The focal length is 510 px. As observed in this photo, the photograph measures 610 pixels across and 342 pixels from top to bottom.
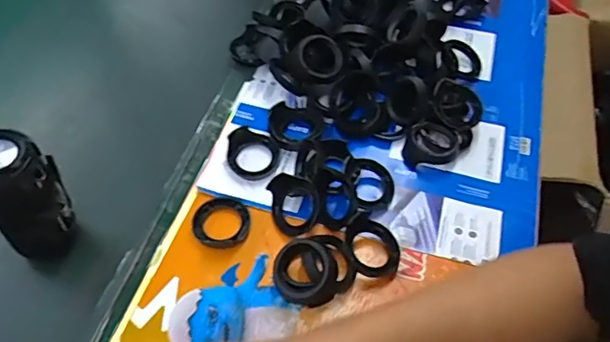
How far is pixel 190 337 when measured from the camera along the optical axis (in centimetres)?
48.2

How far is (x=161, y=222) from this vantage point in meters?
0.560

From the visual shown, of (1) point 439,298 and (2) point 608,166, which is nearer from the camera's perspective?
(1) point 439,298

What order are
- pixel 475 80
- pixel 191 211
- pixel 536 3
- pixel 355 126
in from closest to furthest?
1. pixel 191 211
2. pixel 355 126
3. pixel 475 80
4. pixel 536 3

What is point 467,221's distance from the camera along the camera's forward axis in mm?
556

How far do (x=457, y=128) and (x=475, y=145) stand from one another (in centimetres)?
3.0

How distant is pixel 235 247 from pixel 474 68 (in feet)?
1.357

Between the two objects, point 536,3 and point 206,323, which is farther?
point 536,3

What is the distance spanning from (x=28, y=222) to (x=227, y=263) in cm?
19.1

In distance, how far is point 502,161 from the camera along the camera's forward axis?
0.608 metres

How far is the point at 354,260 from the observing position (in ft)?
1.663

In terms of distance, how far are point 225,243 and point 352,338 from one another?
193mm

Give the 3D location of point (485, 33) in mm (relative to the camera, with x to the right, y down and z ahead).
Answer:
(258, -197, 731)

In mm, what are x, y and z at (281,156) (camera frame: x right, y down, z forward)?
(-27, -18, 599)

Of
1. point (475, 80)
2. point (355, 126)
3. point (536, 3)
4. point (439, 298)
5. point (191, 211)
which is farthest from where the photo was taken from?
point (536, 3)

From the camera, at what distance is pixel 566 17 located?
840 mm

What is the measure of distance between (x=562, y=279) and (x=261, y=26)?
45.7 cm

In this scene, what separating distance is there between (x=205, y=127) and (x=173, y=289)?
0.696 feet

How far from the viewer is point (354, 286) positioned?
0.517 m

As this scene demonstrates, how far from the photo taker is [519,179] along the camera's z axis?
588 mm

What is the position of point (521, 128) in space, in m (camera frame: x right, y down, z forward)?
(0.270, -0.053, 0.636)

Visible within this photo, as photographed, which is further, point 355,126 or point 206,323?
point 355,126

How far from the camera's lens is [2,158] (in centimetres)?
44.1
